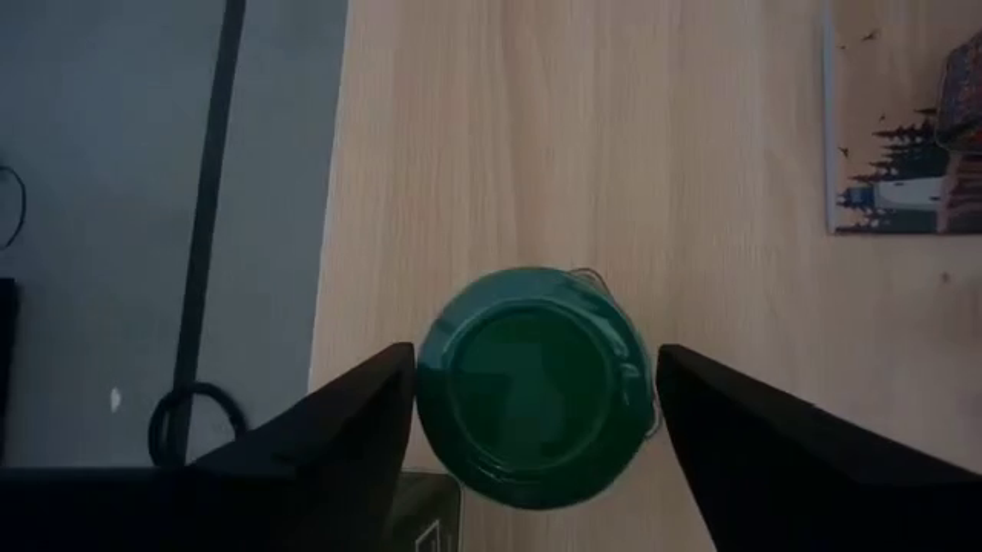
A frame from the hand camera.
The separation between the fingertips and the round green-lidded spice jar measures 1.3 cm.
